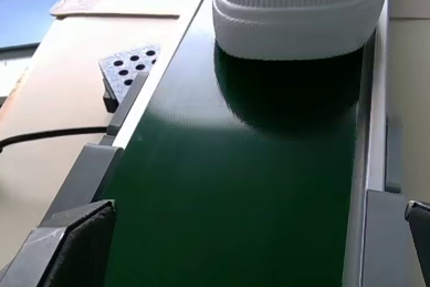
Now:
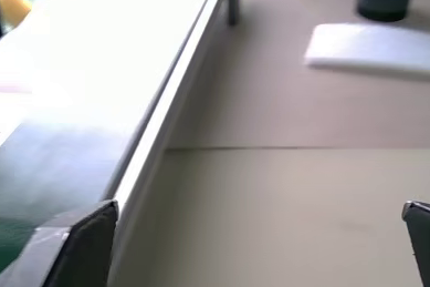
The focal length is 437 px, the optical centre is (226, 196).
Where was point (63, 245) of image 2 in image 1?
on the gripper
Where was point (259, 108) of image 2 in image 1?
out of view
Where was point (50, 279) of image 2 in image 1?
on the gripper
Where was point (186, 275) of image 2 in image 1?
[410, 140]
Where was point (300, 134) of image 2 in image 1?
out of view
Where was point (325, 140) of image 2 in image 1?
out of view
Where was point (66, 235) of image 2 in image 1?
on the gripper
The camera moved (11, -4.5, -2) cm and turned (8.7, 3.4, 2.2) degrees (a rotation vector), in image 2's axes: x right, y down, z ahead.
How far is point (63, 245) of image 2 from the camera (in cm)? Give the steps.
In image 1: it moves with the camera, so can't triangulate
Depth: about 7.5 cm
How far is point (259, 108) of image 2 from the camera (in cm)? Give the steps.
In image 1: out of view, so can't triangulate
Depth: about 39.4 cm
